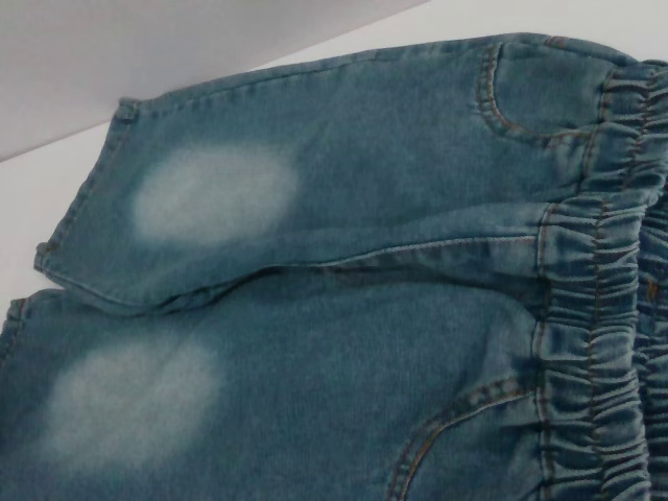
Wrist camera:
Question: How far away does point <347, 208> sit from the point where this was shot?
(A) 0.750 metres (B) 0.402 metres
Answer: (B) 0.402 metres

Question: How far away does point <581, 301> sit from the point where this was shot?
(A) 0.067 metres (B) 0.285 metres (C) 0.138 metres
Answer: (B) 0.285 metres

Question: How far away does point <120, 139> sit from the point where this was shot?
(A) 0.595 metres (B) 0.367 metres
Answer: (A) 0.595 metres

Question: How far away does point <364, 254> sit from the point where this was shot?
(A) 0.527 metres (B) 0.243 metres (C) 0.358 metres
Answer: (C) 0.358 metres

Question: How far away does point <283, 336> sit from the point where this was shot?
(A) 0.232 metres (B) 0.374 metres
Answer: (B) 0.374 metres

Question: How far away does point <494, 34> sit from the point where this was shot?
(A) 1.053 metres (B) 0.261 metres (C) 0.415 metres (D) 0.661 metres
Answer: (C) 0.415 metres

